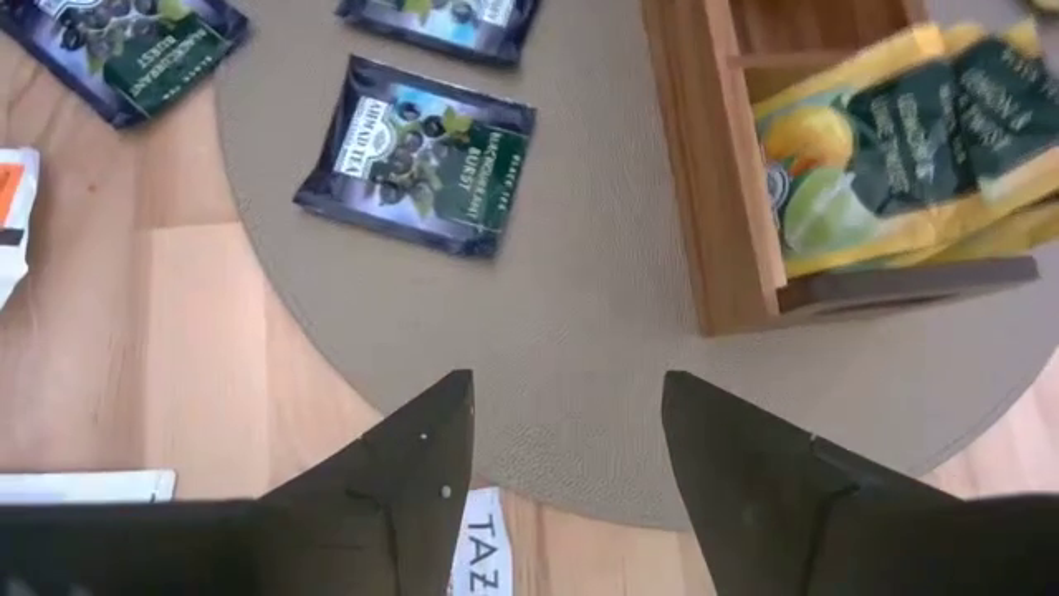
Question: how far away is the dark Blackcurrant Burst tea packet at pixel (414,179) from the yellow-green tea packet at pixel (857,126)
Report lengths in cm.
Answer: Close to 15.1 centimeters.

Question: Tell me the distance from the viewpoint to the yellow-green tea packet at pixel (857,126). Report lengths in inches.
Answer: It's about 6.7 inches away.

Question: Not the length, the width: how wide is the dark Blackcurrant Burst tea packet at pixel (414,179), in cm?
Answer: Probably around 7.4 centimeters.

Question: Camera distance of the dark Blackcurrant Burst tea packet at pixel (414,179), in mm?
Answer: It's roughly 201 millimeters from the lens.

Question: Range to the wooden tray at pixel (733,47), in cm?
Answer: The camera is 17.3 centimeters from the wooden tray at pixel (733,47).

